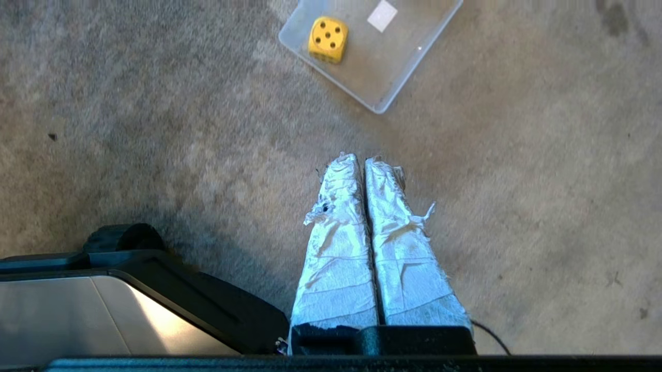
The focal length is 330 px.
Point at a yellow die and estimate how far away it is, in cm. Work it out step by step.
Position in the image: (327, 42)
Edge pixels: (309, 35), (346, 44)
Span in pixels = √((346 − 309)² + (44 − 35)²) = 38 px
Physical span ≈ 5.3 cm
Distance from the camera = focal length × physical span / span in pixels = 330 × 5.3 / 38 = 46.0 cm
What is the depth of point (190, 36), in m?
0.521
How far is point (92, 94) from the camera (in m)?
0.536
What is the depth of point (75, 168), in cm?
55.3
